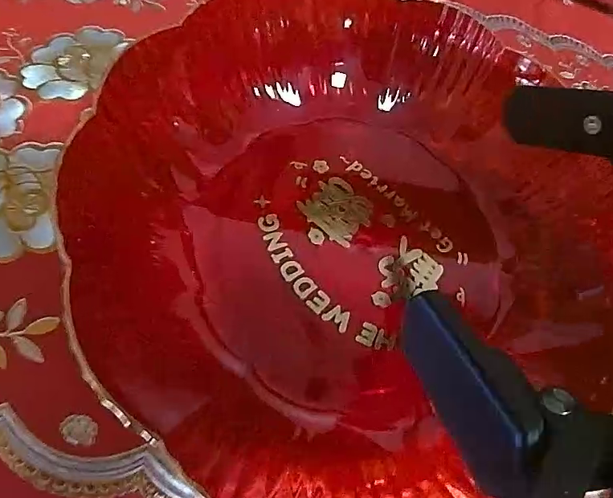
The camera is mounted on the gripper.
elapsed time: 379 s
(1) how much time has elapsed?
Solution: 379 s
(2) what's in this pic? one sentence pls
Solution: A shiny red scalloped plate with gold wedding lettering sits on a floral tablecloth, with dark gripper fingers reaching in from the right.
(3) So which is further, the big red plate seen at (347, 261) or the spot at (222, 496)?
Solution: the big red plate seen at (347, 261)
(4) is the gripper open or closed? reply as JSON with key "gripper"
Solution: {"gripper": "open"}
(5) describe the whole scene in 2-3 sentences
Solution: A glossy, translucent-looking red plate with a wavy rim fills most of the view, with gold lettering and characters about a wedding in its middle. It rests on a red cloth patterned with silver and gold flowers. Two dark gripper fingers come in from the right side, over the plate.
